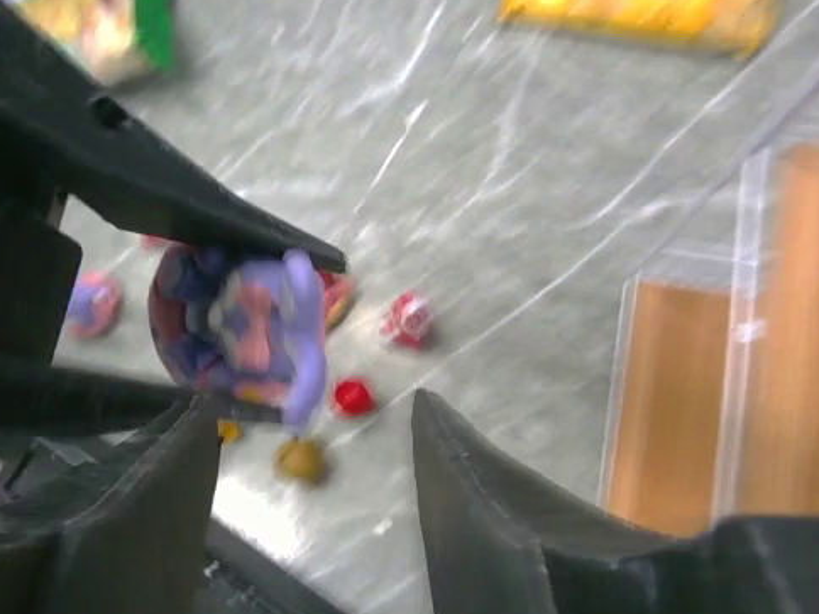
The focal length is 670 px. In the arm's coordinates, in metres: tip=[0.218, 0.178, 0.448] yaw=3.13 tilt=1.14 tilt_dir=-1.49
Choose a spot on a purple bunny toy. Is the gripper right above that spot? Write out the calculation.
Purple bunny toy: at (236, 327)
Spot straight below the gripper: (438, 475)
Gap right in the picture ≈ -0.026 m
Gap up in the picture ≈ 0.024 m
Picture right, in the arm's axes = (cos(yaw), sin(yaw)) = (cos(3.13), sin(3.13)) = (-1.000, 0.012)
Picture up, in the arm's axes = (-sin(yaw), cos(yaw)) = (-0.012, -1.000)
Move = gap right * picture right + gap up * picture up = -0.026 * (-1.000, 0.012) + 0.024 * (-0.012, -1.000) = (0.026, -0.024) m
New position = tip + move = (0.218, 0.178) + (0.026, -0.024) = (0.244, 0.154) m
Length of the move = sqrt(0.026^2 + (-0.024)^2) = 0.035 m
Lined up (within 0.02 m)? 0.035 >= 0.02, so no
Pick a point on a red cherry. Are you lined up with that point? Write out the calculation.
Red cherry: at (352, 400)
Spot straight below the gripper: (438, 475)
Gap right in the picture ≈ -0.065 m
Gap up in the picture ≈ 0.058 m
Picture right, in the arm's axes = (cos(yaw), sin(yaw)) = (cos(3.13), sin(3.13)) = (-1.000, 0.012)
Picture up, in the arm's axes = (-sin(yaw), cos(yaw)) = (-0.012, -1.000)
Move = gap right * picture right + gap up * picture up = -0.065 * (-1.000, 0.012) + 0.058 * (-0.012, -1.000) = (0.064, -0.059) m
New position = tip + move = (0.218, 0.178) + (0.064, -0.059) = (0.282, 0.119) m
Length of the move = sqrt(0.064^2 + (-0.059)^2) = 0.087 m
Lined up (within 0.02 m)? 0.087 >= 0.02, so no
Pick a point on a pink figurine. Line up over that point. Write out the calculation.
Pink figurine: at (405, 323)
Spot straight below the gripper: (438, 475)
Gap right in the picture ≈ -0.019 m
Gap up in the picture ≈ 0.119 m
Picture right, in the arm's axes = (cos(yaw), sin(yaw)) = (cos(3.13), sin(3.13)) = (-1.000, 0.012)
Picture up, in the arm's axes = (-sin(yaw), cos(yaw)) = (-0.012, -1.000)
Move = gap right * picture right + gap up * picture up = -0.019 * (-1.000, 0.012) + 0.119 * (-0.012, -1.000) = (0.018, -0.119) m
New position = tip + move = (0.218, 0.178) + (0.018, -0.119) = (0.236, 0.059) m
Length of the move = sqrt(0.018^2 + (-0.119)^2) = 0.120 m
Lined up already (within 0.02 m)? 0.120 >= 0.02, so no
